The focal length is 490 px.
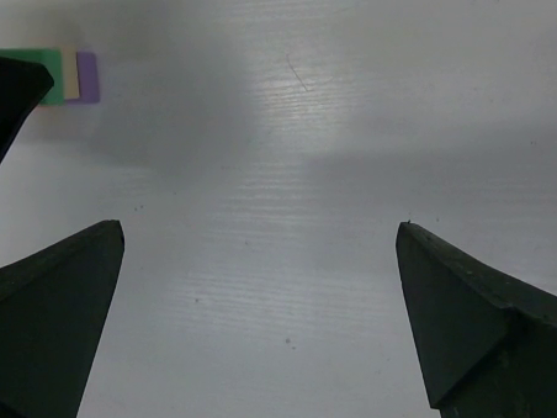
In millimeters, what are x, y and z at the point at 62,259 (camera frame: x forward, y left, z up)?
(111, 50, -12)

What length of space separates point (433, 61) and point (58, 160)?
0.233 m

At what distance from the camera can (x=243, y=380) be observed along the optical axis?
1.002 feet

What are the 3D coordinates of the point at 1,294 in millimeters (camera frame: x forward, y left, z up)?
(89, 51, -16)

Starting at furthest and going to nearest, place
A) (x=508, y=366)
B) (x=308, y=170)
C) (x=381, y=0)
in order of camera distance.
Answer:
(x=308, y=170), (x=381, y=0), (x=508, y=366)

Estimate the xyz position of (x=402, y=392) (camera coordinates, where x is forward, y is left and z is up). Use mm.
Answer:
(277, -69, -102)

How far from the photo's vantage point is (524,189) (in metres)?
0.233

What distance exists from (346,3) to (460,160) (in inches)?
3.81

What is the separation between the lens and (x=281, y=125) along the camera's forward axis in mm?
260

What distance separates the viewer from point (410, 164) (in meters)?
0.245

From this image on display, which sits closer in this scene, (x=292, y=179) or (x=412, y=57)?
(x=412, y=57)

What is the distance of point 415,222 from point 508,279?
0.155 m

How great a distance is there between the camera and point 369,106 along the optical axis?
0.244 meters

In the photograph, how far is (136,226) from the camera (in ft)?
0.988

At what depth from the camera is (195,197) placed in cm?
28.5

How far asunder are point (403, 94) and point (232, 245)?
0.420 feet

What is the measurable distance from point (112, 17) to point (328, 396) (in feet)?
0.834

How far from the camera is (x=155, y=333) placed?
0.316 metres

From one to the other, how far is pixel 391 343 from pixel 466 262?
175 mm

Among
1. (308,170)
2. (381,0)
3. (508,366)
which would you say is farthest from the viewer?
(308,170)

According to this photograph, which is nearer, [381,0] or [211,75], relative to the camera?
[381,0]

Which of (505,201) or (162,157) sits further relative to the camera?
(162,157)

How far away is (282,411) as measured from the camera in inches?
11.91
